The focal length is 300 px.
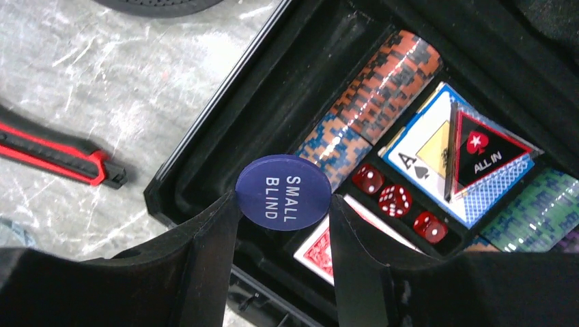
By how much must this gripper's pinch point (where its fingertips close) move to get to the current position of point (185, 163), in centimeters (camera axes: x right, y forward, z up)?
(-6.8, 5.1, 1.8)

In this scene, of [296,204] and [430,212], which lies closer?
[296,204]

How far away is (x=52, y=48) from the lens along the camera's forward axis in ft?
0.733

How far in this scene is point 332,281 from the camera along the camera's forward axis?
0.771 ft

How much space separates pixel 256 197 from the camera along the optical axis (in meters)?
0.146

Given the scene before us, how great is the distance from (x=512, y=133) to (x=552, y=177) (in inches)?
1.85

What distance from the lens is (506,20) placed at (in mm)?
155

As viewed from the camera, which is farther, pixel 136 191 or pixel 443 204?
pixel 136 191

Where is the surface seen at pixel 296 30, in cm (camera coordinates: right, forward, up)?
(0.1, 18.3, 8.2)

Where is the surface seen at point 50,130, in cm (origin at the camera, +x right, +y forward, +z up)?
(-19.6, 23.5, 2.5)

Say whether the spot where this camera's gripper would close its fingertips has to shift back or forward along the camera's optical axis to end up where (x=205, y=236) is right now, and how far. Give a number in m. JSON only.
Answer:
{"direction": "back", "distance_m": 0.059}

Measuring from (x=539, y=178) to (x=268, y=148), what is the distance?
198 mm

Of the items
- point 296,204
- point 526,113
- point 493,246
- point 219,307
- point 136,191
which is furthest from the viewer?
point 136,191

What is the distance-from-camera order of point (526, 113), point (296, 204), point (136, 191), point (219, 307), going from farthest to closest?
1. point (136, 191)
2. point (526, 113)
3. point (296, 204)
4. point (219, 307)

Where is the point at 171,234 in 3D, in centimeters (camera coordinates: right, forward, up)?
(-3.8, 9.2, -2.2)

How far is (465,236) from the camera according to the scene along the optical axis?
0.744ft

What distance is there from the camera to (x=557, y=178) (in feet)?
0.667

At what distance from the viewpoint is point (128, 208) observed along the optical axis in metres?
0.254

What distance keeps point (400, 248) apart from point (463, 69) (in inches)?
6.03

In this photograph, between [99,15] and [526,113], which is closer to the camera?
[526,113]

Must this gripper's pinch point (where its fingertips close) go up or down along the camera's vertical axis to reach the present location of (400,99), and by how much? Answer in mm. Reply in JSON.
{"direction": "up", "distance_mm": 58}

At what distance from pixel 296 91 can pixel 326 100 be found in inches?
0.89

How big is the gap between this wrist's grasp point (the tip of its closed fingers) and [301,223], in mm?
17

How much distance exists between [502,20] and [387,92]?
6.8 cm

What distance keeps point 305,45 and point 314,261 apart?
0.161 m

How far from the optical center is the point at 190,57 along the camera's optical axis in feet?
0.732

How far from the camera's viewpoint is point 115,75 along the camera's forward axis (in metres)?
0.227
